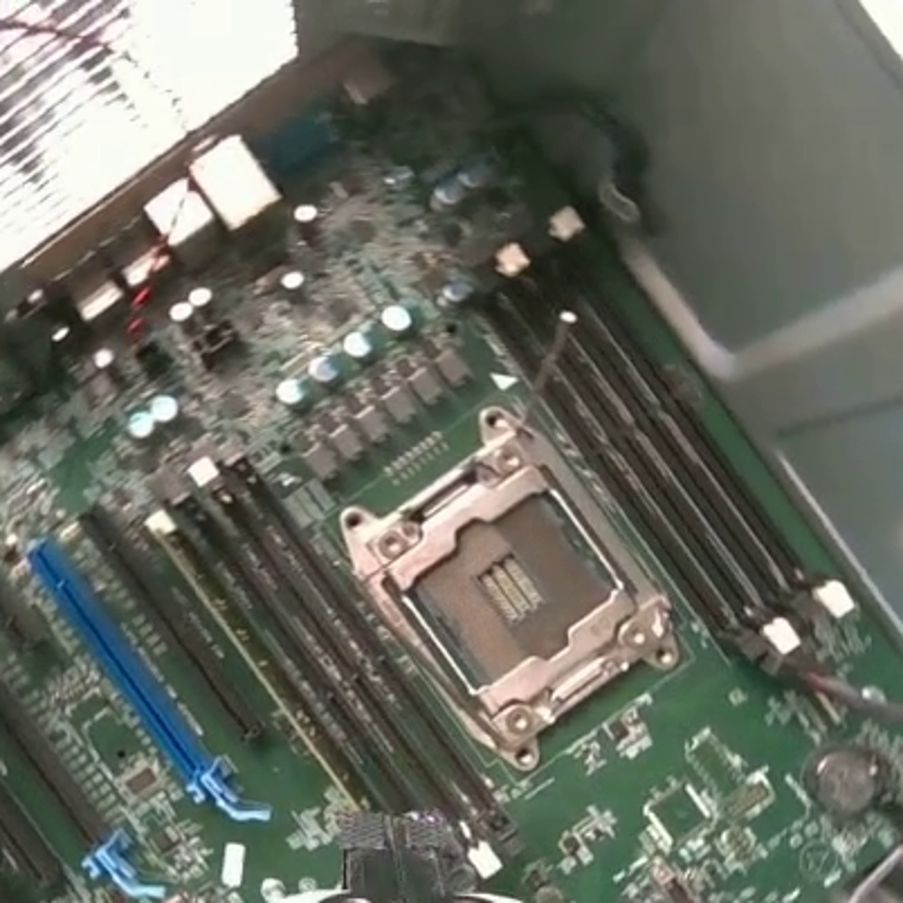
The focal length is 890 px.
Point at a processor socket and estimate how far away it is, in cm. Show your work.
Location: (502, 571)
Opposite edges: (435, 483), (588, 694)
Size in pixels = √((588 − 435)² + (694 − 483)²) = 261 px
True size ≈ 8.3 cm
Depth = focal length × true size ÷ size in pixels = 890 × 8.3 ÷ 261 = 28.3 cm
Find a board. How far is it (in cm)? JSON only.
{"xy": [661, 803], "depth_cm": 28.8}
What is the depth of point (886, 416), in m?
0.222
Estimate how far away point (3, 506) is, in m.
0.291
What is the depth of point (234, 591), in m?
0.289
